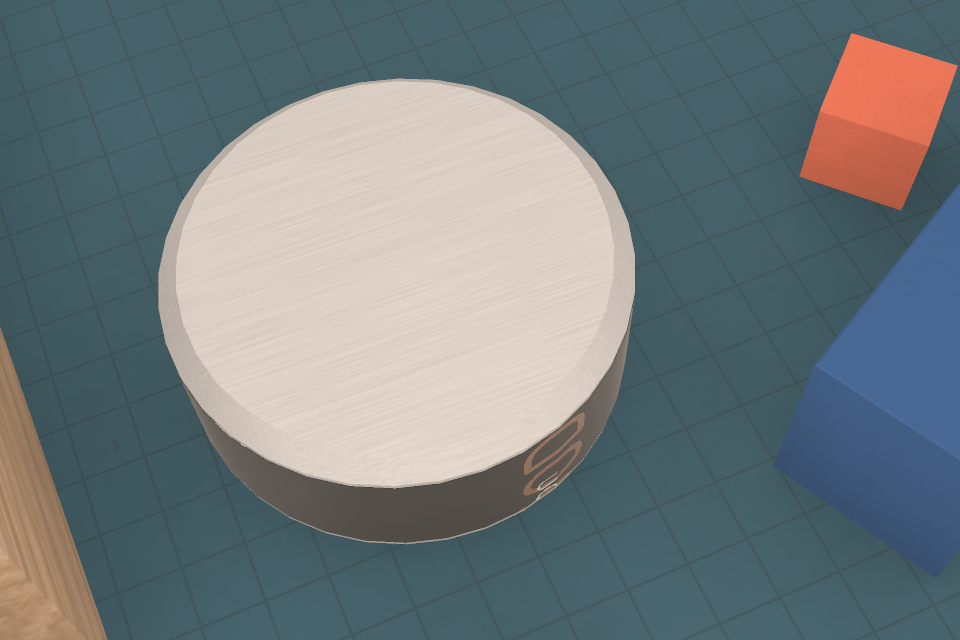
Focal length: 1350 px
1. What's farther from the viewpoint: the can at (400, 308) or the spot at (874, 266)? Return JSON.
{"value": "spot at (874, 266)"}
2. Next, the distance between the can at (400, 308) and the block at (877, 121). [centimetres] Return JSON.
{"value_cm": 10.4}
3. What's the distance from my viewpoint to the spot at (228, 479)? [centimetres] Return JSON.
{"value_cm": 25.5}
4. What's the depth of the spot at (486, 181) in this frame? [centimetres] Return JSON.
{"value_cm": 24.4}
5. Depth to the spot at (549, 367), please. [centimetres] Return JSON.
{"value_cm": 22.5}
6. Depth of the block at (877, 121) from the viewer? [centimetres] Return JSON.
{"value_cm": 26.5}
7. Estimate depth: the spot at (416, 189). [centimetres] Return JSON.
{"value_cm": 24.4}
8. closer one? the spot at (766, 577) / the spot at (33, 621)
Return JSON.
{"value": "spot at (33, 621)"}
